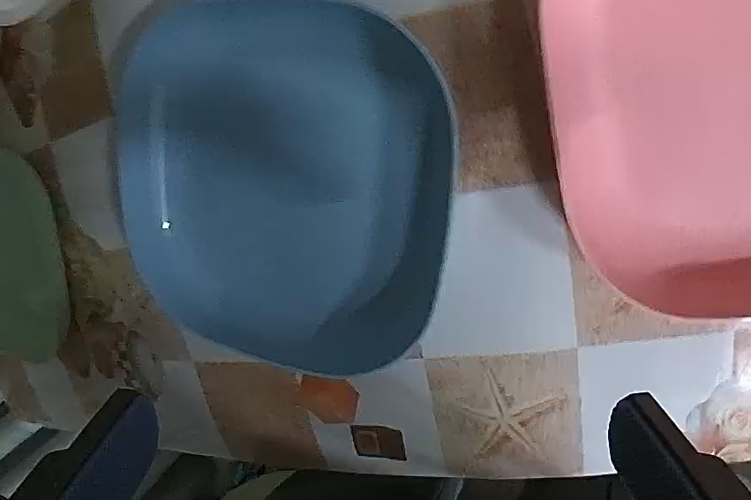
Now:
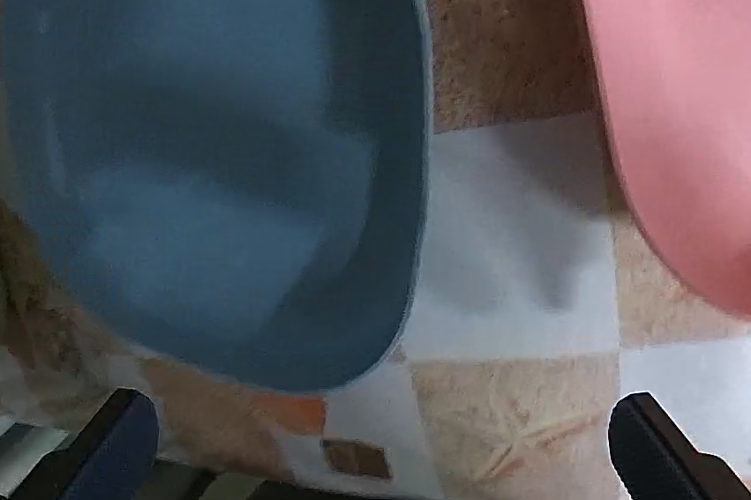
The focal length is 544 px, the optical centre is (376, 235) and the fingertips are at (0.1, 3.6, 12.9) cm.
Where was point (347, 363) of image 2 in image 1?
[380, 359]
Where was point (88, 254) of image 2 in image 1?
[178, 274]
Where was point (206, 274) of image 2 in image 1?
[270, 292]
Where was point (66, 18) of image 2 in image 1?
[179, 96]
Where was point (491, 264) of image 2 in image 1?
[485, 286]
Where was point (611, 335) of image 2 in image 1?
[571, 336]
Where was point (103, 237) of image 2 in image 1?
[193, 261]
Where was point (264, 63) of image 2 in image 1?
[334, 140]
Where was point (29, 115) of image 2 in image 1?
[135, 162]
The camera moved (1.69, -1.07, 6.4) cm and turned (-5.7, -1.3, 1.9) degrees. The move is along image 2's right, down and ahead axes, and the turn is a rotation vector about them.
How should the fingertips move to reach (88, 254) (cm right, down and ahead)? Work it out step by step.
Same point in image 1: (178, 274)
Lens distortion: too large to triangulate
Depth by eye ≈ 18.2 cm
Right of the camera ≈ -10.7 cm
Down from the camera ≈ 0.7 cm
From the fingertips = (right, down, depth) - fingertips = (-10.7, 0.7, 18.2) - (0.1, 3.6, 12.9) = (-10.8, -2.9, 5.3) cm
If I closed now, would that point be between the fingertips? no
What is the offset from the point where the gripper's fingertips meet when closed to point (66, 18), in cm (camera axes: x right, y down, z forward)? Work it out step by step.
Same point in image 1: (179, 96)
Lens distortion: too large to triangulate
Depth by eye ≈ 15.1 cm
Right of the camera ≈ -10.5 cm
Down from the camera ≈ -7.3 cm
From the fingertips = (right, down, depth) - fingertips = (-10.5, -7.3, 15.1) - (0.1, 3.6, 12.9) = (-10.6, -10.9, 2.2) cm
If I closed now, would that point be between the fingertips? no
